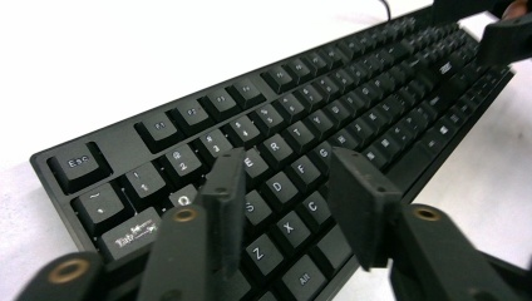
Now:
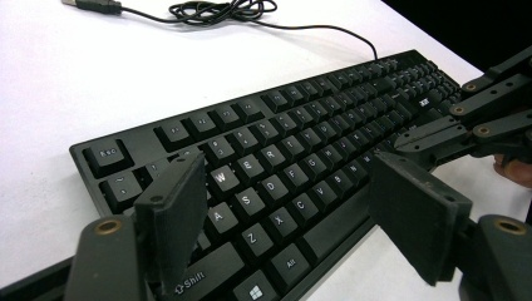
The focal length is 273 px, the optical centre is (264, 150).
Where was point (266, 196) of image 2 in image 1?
[272, 199]
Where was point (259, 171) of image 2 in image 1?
[262, 168]
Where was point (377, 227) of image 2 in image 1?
hidden
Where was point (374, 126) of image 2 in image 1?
[392, 101]
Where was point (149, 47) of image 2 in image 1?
[126, 18]
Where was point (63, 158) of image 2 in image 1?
[26, 168]
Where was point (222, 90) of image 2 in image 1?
[215, 68]
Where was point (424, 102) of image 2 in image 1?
[446, 68]
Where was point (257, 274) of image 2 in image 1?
[267, 296]
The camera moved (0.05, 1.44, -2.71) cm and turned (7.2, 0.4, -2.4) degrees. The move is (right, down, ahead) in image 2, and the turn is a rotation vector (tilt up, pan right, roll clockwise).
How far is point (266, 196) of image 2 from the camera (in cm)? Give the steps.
Same point in image 1: (272, 199)
Lens distortion: small
With the camera's turn undone = (272, 199) rotated by (-7.2, -0.4, 2.4) degrees = (267, 236)
Shift in y = 236 - 196 = 40 px
Pixels from centre = 236 - 150 = 86 px
Depth = (focal length × move down - pixels from centre × move ahead) / shift = (273 × 1.44 - 86 × (-2.71)) / 40 = (393.12 - (-233.06)) / 40 = 626.18 / 40 = 15.7 cm
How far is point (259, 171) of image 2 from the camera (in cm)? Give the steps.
Same point in image 1: (262, 168)
Lens distortion: small
With the camera's turn undone = (262, 168) rotated by (-7.2, -0.4, 2.4) degrees = (259, 203)
Shift in y = 203 - 171 = 32 px
Pixels from centre = 203 - 150 = 53 px
Depth = (focal length × move down - pixels from centre × move ahead) / shift = (273 × 1.44 - 53 × (-2.71)) / 32 = (393.12 - (-143.63)) / 32 = 536.75 / 32 = 16.8 cm
